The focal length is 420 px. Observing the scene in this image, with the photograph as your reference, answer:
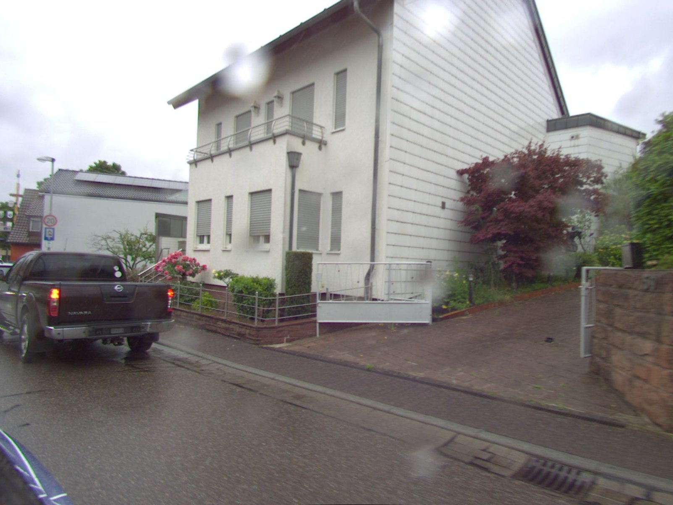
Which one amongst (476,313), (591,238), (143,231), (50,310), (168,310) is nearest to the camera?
(50,310)

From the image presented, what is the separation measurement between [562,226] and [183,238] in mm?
12859

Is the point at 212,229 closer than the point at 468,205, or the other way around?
the point at 468,205

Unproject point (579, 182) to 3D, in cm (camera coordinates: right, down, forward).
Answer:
(610, -171, 1020)

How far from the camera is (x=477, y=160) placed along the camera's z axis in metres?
11.8

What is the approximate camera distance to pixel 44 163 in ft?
69.6

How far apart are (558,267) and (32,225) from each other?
4323 centimetres

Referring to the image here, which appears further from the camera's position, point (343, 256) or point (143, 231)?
point (143, 231)

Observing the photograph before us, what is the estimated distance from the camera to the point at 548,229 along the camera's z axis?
10.2 metres

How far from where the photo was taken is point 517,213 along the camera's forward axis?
919 cm

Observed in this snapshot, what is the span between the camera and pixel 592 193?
10.3m

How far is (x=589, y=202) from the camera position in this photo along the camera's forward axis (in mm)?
9957

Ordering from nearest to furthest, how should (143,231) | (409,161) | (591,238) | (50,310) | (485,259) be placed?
(50,310) → (409,161) → (485,259) → (591,238) → (143,231)

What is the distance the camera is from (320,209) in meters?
10.8

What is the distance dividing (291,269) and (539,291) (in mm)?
6152

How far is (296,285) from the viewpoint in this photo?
9.00 meters

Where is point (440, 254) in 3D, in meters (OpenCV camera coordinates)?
(2.66, 0.05, 10.57)

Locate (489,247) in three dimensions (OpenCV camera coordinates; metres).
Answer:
(4.61, -0.15, 12.39)

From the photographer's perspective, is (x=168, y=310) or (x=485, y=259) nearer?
(x=168, y=310)

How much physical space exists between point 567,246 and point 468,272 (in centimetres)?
293

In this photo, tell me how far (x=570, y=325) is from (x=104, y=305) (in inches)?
305

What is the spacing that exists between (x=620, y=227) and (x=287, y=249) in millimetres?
10845

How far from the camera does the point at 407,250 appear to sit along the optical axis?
9.65 m
